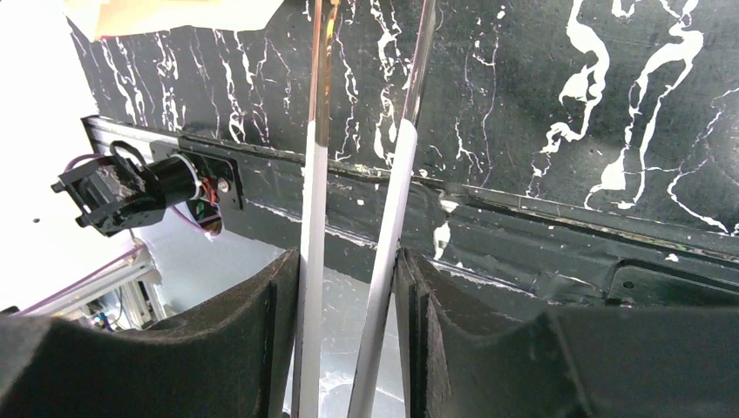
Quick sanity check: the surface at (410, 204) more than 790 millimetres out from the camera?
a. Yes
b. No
b. No
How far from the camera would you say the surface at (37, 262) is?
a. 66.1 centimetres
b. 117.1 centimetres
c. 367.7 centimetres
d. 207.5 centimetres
a. 66.1 centimetres
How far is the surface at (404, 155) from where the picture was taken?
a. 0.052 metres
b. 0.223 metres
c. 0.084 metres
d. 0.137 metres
d. 0.137 metres
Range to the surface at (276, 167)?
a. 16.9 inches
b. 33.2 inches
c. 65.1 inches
a. 16.9 inches
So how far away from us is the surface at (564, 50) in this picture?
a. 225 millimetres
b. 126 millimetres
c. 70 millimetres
a. 225 millimetres
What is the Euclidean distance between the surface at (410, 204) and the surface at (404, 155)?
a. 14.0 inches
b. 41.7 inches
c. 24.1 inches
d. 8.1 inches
d. 8.1 inches
